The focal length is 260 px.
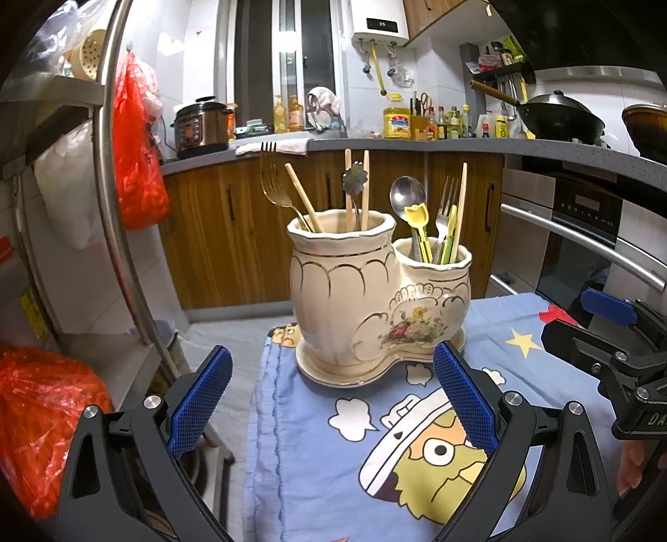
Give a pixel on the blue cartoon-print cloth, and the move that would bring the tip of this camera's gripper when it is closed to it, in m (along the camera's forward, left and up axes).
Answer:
(316, 462), offset (0.030, 0.013, -0.110)

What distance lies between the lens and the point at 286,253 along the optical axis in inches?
43.03

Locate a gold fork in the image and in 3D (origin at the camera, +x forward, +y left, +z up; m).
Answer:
(271, 188), at (0.205, 0.053, 0.074)

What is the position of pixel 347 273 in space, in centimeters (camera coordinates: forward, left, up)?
(17.5, -1.0, 0.2)

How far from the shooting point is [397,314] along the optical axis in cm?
20.3

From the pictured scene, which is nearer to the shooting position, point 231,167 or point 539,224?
point 539,224

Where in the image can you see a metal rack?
(108,167)

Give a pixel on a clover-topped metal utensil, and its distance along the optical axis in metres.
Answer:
(354, 178), 0.204 metres

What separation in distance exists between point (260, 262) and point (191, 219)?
363mm

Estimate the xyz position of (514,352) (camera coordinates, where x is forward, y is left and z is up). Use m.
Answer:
(0.243, -0.218, -0.092)

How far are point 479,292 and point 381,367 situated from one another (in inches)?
27.80

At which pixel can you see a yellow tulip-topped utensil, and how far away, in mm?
(417, 217), 256 mm

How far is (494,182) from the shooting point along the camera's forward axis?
2.007ft

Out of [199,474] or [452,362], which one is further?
[199,474]

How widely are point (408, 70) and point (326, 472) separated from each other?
6.206 ft

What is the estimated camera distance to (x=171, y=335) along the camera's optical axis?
2.122ft

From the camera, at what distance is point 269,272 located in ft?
3.668

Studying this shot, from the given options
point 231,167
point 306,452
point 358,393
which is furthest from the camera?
point 231,167

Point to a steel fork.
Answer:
(446, 199)

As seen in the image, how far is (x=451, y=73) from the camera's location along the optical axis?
1053mm

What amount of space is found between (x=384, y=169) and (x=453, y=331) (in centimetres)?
92.5

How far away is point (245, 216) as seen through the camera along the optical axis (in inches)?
39.12

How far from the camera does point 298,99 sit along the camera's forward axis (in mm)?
1382
